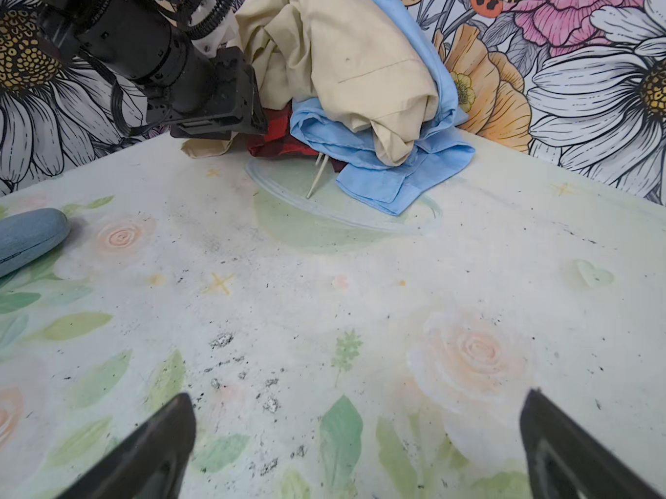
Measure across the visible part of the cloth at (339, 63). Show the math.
True span ≈ 27.7 cm
Opposite edges: (244, 2), (426, 120)
Span in pixels = √((426 - 244)² + (120 - 2)²) = 217 px
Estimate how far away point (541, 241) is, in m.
0.363
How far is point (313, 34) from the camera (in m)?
0.385
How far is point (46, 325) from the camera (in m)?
0.288
